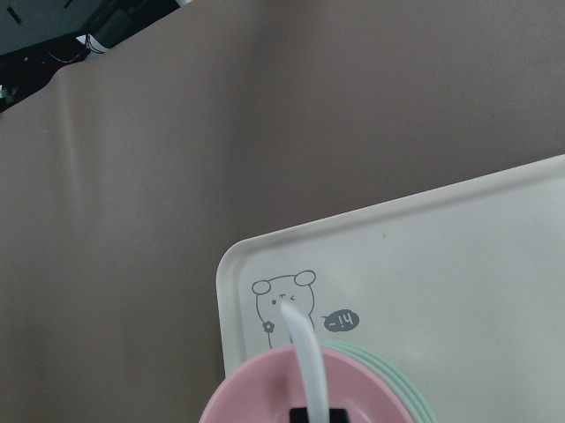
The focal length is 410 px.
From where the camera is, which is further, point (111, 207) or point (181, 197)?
point (111, 207)

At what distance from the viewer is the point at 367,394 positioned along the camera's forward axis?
220 mm

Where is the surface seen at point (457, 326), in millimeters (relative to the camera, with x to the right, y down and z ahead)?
(119, 80, 279)

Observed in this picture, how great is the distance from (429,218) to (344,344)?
112 mm

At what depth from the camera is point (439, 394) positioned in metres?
0.276

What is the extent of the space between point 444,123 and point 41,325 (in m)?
0.476

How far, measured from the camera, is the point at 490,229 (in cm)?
28.1

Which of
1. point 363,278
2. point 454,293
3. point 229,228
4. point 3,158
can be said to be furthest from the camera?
point 3,158

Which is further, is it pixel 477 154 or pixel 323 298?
pixel 323 298

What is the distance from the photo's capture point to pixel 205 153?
41.0cm

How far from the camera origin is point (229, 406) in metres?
0.251

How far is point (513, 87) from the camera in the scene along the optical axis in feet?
0.964

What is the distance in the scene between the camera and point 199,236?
1.291 feet

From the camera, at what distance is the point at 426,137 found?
314mm

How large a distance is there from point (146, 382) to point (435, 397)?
0.260 meters

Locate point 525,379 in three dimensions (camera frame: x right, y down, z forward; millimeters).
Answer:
(152, 107, 256)

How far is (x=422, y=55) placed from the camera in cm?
32.9

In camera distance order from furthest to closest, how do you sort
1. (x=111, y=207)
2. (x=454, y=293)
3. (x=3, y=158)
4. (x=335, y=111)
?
(x=3, y=158) > (x=111, y=207) > (x=335, y=111) > (x=454, y=293)

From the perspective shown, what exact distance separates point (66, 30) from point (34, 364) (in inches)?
16.08

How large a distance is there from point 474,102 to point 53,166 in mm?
483

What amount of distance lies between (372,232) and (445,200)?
5.8 cm

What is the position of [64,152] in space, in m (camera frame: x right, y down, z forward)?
(-0.275, -0.073, 0.511)

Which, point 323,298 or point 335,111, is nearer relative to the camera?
point 323,298
